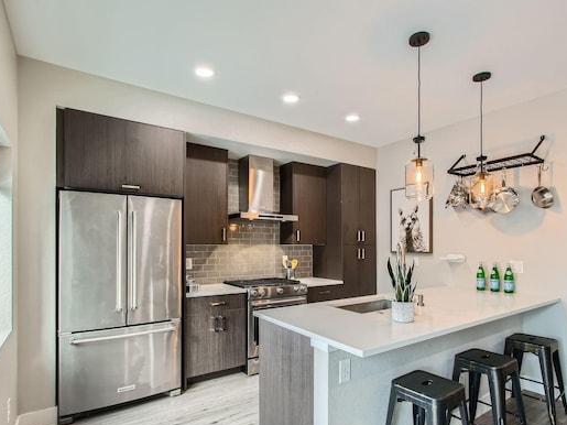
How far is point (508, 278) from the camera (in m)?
3.234
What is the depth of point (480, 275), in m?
3.443
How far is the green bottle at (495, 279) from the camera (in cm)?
332.2
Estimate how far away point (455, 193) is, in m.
3.678
